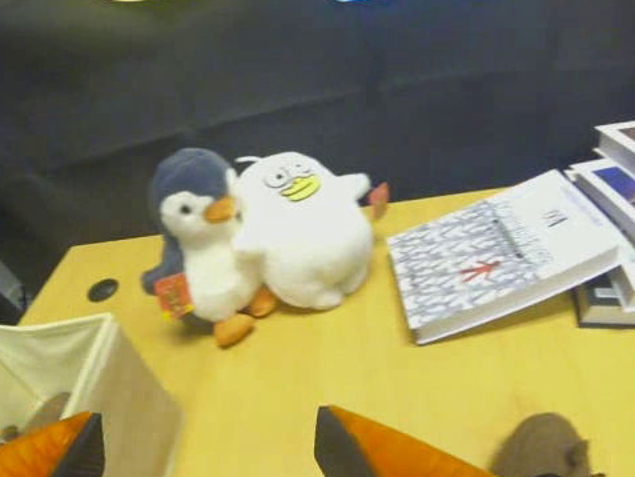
(1) Could you work out the distance between the spot at pixel column 273, row 409 and the spot at pixel column 302, row 245 (inches)? Digits only.
Solution: 7.5
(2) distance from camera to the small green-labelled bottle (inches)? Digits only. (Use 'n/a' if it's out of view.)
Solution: n/a
(3) Could you estimate how far the spot at pixel column 509, row 385 is from the camera (inches)? Digits only.
Solution: 14.3
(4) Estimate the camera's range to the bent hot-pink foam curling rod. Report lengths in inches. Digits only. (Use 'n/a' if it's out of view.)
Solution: n/a
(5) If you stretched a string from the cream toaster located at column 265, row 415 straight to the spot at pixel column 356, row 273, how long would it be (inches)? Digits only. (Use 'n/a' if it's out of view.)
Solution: n/a
